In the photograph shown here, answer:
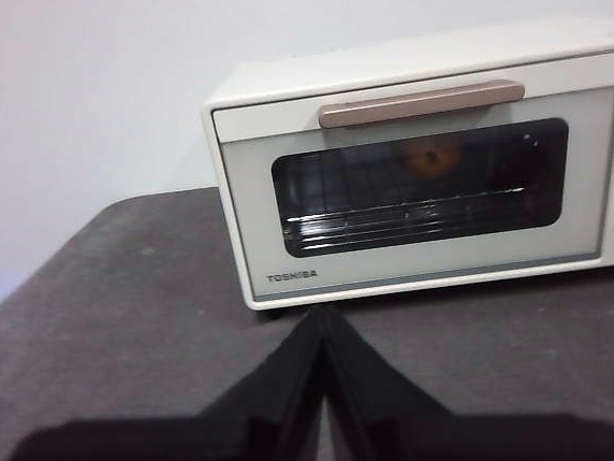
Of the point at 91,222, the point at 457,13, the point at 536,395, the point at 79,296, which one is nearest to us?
the point at 536,395

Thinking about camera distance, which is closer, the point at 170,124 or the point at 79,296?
the point at 79,296

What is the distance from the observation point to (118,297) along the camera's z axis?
523 millimetres

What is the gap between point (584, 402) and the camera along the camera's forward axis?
0.310 meters

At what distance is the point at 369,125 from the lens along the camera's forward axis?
0.343 meters

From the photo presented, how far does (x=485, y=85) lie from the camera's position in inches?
12.66

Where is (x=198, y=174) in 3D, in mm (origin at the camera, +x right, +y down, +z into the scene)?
(-178, -92, 803)

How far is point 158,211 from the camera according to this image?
0.740m

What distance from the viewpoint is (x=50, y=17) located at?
2.331ft

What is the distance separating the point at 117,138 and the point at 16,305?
33.3 cm

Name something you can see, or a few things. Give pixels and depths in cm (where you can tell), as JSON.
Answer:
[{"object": "bar handle", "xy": [421, 103], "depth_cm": 31.9}, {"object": "wire rack", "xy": [400, 219]}, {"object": "potato", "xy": [427, 160]}]

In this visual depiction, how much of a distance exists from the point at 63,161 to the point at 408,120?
0.657 meters

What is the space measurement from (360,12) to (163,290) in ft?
1.516

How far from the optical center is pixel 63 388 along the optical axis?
15.84 inches

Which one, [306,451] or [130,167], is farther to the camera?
[130,167]

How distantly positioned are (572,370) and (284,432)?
0.325 metres

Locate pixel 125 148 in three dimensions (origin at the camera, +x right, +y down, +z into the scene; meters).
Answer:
(-0.290, -0.131, 0.790)

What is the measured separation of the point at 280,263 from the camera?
0.403m
